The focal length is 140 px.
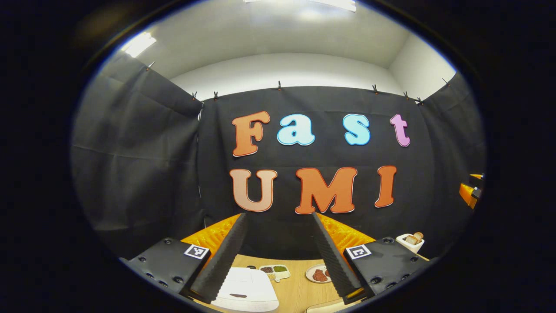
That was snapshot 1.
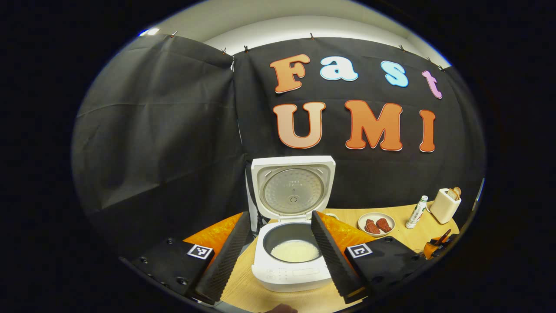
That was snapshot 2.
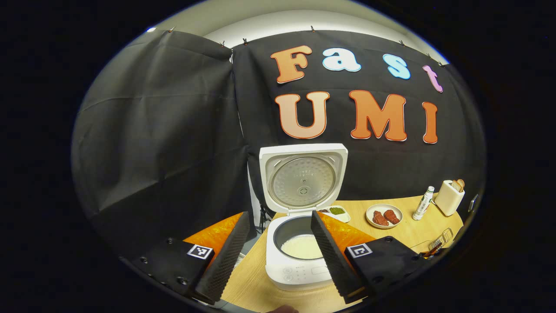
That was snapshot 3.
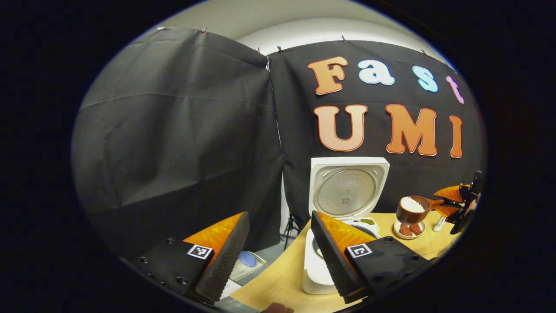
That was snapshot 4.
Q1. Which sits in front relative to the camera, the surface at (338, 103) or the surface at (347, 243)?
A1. The surface at (347, 243)

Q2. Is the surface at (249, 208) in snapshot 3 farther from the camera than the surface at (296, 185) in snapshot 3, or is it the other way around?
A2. The surface at (249, 208) in snapshot 3

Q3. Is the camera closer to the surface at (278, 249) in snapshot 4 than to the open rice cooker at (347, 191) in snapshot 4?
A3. No

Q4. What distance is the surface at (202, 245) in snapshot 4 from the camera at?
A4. About 70 mm

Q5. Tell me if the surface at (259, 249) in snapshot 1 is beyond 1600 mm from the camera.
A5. No

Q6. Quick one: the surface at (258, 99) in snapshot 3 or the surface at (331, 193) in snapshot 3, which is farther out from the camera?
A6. The surface at (258, 99) in snapshot 3

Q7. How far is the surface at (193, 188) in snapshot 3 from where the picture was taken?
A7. About 567 mm

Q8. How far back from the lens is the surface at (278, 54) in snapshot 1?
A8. About 1674 mm

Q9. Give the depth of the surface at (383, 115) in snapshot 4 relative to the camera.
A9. About 557 mm

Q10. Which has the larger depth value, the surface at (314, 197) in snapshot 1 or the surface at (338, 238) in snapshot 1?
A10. The surface at (314, 197) in snapshot 1

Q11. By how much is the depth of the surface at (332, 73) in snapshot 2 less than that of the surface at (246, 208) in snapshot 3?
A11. 395 mm

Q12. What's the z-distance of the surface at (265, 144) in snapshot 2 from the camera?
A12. About 968 mm

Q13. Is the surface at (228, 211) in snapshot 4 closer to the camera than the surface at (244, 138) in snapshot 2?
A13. Yes

